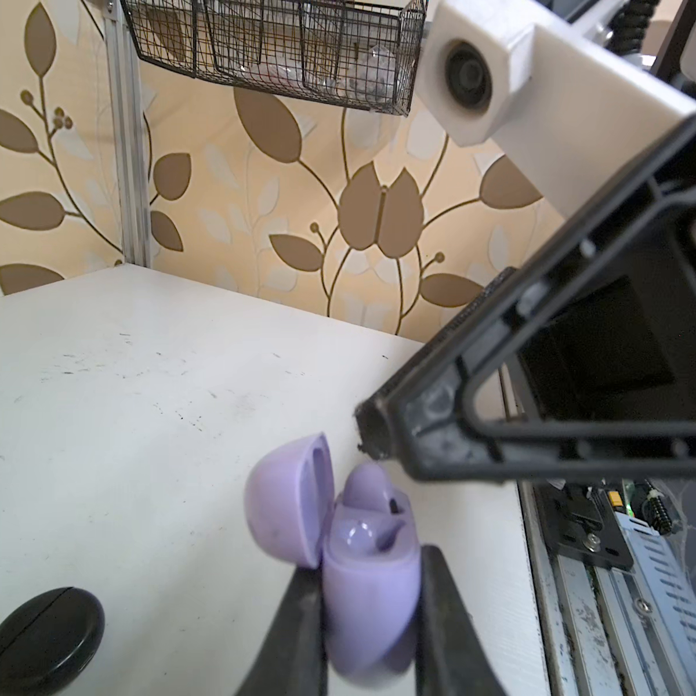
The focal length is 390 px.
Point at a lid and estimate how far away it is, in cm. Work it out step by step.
Pixel: (289, 486)
Edges: (246, 485), (331, 504)
Apparent span = sqrt((331 - 246)^2 + (504 - 485)^2) = 87 px
Real span ≈ 1.9 cm
Distance = focal length * real span / apparent span = 390 * 1.9 / 87 = 8.5 cm
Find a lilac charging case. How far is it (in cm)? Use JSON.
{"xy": [351, 535], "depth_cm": 7.9}
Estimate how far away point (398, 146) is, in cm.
62.7
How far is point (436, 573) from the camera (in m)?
0.08
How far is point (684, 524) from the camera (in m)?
0.38
